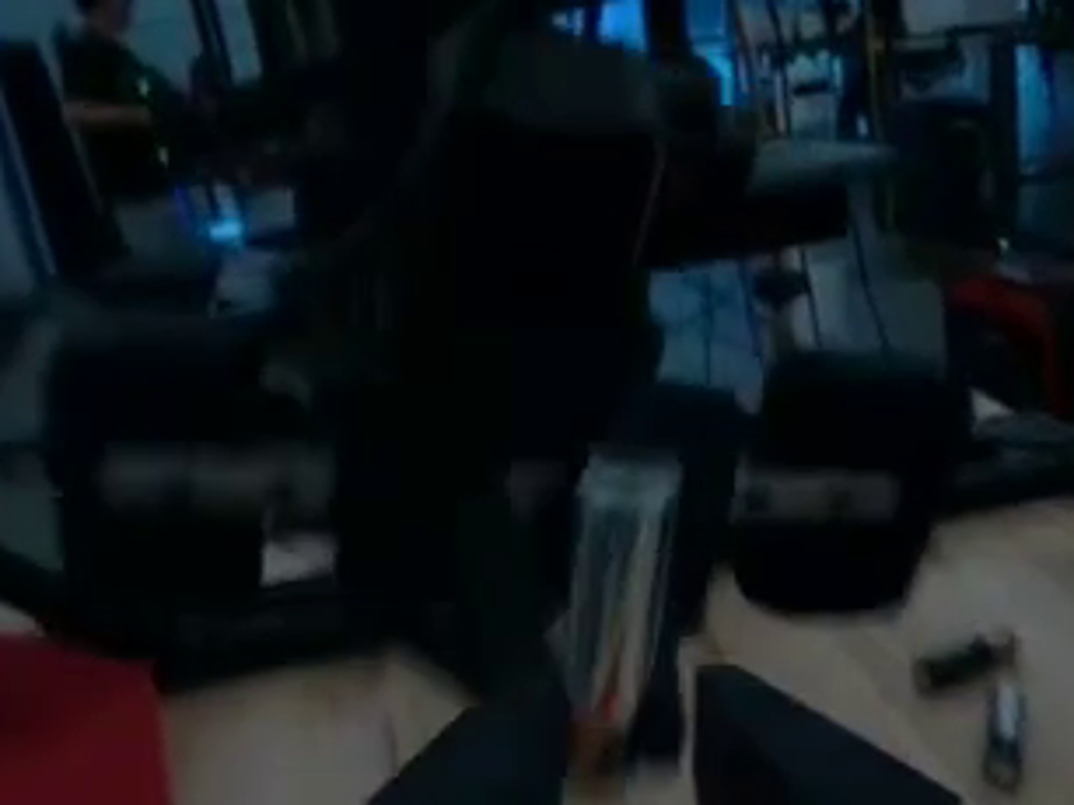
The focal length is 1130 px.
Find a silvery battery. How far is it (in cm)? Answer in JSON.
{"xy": [631, 617], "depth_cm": 16.3}
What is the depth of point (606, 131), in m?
0.218
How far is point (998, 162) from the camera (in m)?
4.375
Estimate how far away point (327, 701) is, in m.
0.559
